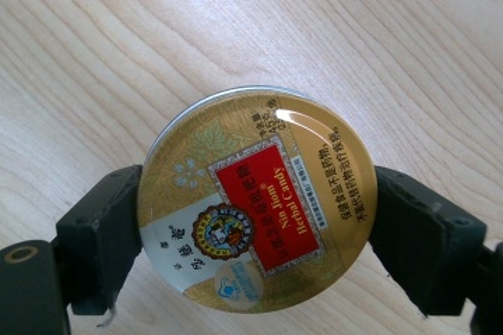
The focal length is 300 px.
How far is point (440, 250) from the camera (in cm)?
6.3
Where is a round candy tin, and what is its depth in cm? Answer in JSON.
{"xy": [259, 186], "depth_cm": 7.3}
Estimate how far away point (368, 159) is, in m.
0.075
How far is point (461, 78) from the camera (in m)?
0.146
